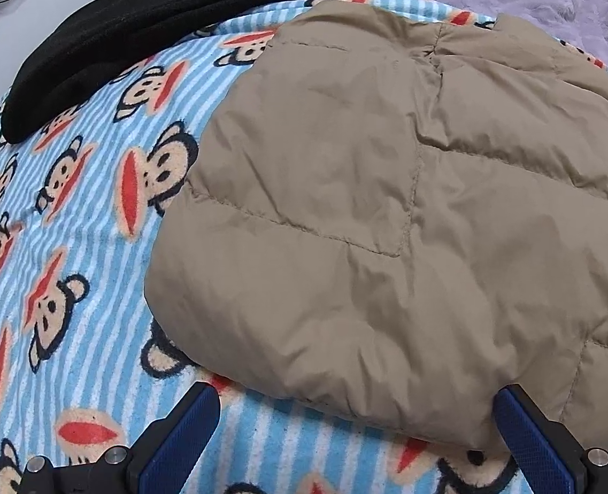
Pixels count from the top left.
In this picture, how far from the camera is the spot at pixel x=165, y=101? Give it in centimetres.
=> 24.2 centimetres
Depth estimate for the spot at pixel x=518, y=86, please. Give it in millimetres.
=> 137 millimetres
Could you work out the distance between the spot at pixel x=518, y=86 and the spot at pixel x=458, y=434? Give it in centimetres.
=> 17.5 centimetres
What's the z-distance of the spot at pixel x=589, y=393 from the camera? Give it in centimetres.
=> 8.2 centimetres
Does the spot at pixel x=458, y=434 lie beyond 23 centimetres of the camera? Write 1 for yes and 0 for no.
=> 0
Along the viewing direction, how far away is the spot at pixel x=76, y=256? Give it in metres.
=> 0.196 metres
